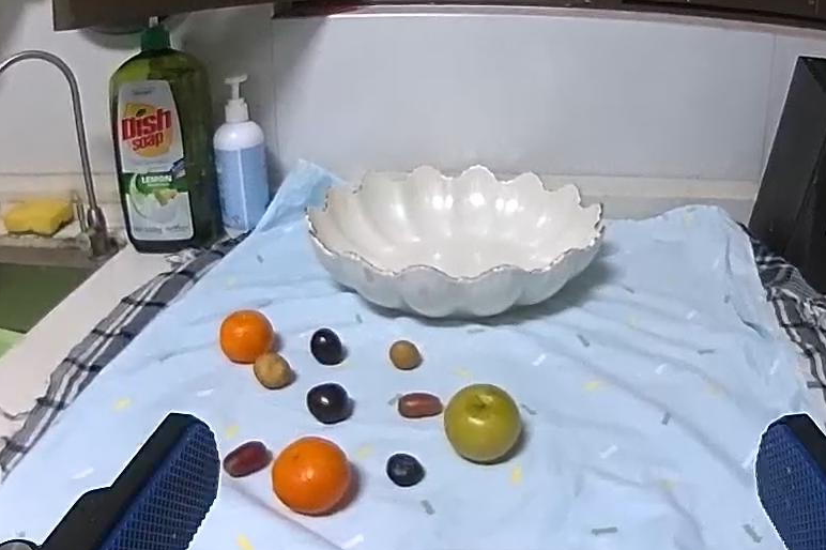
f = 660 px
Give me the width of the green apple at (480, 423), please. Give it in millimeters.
47 mm
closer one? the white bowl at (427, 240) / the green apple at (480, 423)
the green apple
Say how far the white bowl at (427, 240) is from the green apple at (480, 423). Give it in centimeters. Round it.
35 cm
